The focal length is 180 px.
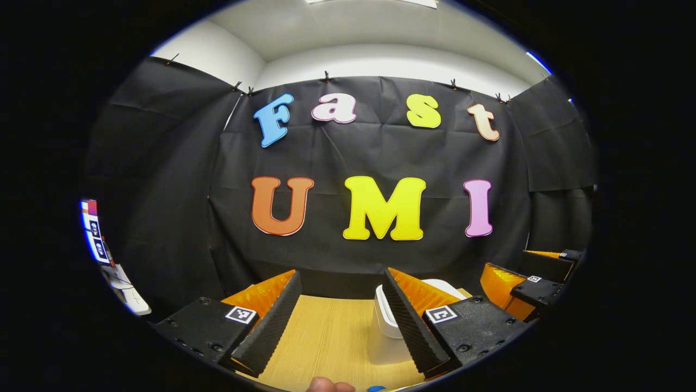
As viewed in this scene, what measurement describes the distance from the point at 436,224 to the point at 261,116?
1.018 meters

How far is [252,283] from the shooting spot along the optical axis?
25.64 inches

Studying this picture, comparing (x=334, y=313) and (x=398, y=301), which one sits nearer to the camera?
(x=398, y=301)

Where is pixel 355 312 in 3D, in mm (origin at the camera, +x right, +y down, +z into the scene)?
(30, 480, 522)

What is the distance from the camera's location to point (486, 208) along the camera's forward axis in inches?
23.66

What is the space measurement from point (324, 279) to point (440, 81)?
1424 mm

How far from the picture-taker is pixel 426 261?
0.648 meters

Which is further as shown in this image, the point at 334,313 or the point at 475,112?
the point at 475,112

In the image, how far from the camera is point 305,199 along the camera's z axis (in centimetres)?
68.5

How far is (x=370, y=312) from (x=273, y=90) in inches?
52.14

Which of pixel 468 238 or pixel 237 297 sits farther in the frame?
pixel 468 238

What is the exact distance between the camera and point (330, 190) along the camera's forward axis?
0.692 metres

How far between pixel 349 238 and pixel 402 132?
575mm

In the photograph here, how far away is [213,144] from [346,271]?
89.8 cm

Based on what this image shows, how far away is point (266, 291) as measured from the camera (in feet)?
0.309

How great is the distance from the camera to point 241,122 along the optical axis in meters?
0.692

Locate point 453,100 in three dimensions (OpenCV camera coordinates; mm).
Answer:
(616, -654, 713)

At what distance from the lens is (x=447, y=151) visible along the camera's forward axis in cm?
69.0

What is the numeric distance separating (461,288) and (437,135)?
85.2cm

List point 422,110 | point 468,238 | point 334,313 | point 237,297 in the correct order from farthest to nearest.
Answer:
point 422,110 > point 468,238 > point 334,313 > point 237,297

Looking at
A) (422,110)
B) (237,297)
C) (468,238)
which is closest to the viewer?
(237,297)

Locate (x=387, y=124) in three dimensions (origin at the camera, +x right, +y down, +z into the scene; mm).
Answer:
(188, -395, 721)

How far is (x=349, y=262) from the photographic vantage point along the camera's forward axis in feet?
2.140
